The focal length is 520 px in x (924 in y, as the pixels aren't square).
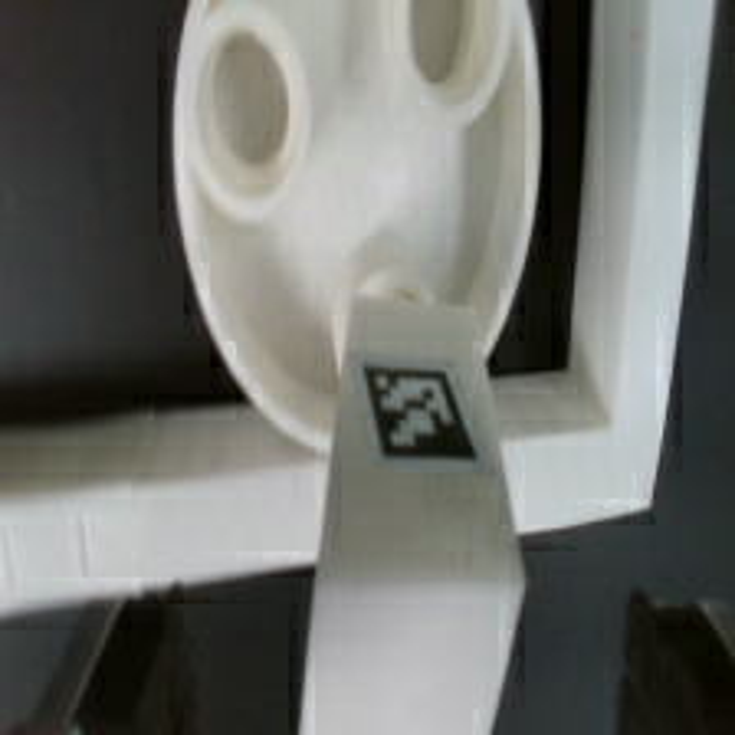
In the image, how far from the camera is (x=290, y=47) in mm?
135

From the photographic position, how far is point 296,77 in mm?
136

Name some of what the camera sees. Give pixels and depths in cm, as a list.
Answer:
- leg (415, 526): 8.9 cm
- seat (329, 149): 16.2 cm

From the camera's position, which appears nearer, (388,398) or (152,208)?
(388,398)

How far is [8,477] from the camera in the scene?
154mm

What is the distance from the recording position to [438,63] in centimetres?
16.3

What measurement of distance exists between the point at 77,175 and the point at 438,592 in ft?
0.449

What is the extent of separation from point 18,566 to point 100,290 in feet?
0.169

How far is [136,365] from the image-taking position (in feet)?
0.572

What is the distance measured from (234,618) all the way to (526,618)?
123 millimetres

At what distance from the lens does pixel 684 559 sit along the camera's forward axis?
23.4 cm

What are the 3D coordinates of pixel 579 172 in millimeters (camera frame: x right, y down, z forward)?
(74, -38, 186)

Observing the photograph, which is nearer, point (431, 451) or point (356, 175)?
point (431, 451)

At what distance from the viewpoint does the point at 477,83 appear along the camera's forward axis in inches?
5.81

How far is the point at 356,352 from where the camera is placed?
0.392 feet

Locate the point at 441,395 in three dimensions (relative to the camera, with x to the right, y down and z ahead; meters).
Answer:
(0.015, 0.004, 0.115)

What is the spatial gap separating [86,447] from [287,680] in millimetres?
92
